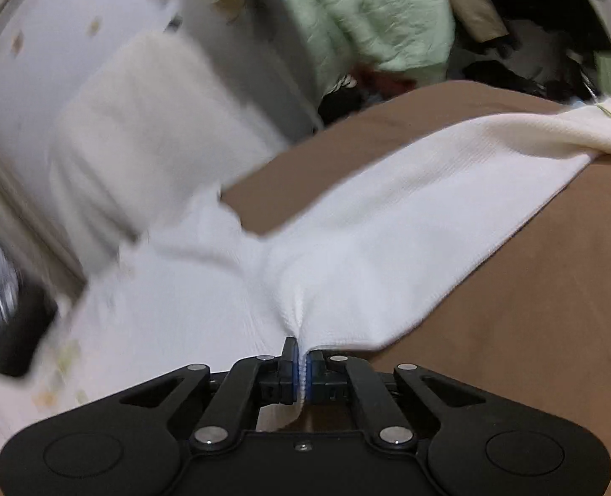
farthest of pixel (40,264) and pixel (40,283): pixel (40,264)
pixel (269,135) range from camera (inches): 34.3
estimated depth of pixel (446,152) (inches): 7.0
camera-to-pixel (78,212) distance (inches): 33.9
